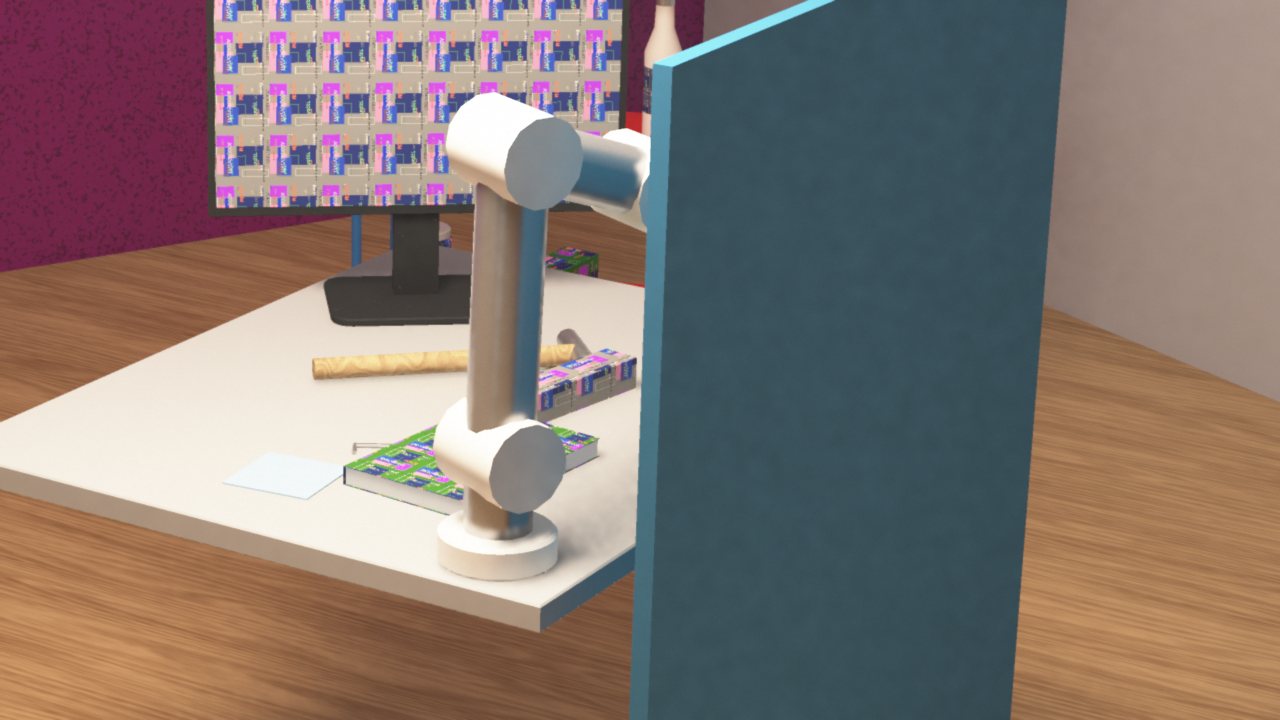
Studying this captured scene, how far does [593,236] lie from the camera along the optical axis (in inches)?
262.97

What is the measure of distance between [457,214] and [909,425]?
3.36 m

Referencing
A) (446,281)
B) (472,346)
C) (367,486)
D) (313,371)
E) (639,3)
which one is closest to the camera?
(472,346)

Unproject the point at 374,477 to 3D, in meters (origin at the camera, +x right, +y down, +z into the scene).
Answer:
(-0.278, 0.123, 3.380)

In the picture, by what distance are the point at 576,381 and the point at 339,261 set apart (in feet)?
9.48

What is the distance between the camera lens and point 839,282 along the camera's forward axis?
3285 mm

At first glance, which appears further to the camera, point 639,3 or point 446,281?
point 639,3

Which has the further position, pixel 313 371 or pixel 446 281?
pixel 446 281

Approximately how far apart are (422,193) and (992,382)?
740 mm

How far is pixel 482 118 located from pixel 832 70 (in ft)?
1.17

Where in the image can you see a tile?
(286,476)

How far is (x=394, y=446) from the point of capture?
3.46 meters

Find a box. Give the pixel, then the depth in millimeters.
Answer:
(584, 383), 3640 millimeters

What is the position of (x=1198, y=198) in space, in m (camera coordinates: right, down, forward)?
(1.029, -0.297, 5.947)

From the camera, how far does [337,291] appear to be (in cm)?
398.6

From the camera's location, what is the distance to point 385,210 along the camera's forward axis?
3933 mm

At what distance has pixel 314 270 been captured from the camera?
6.40 m

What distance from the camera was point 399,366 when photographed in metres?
3.72

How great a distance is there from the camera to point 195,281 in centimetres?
630.9
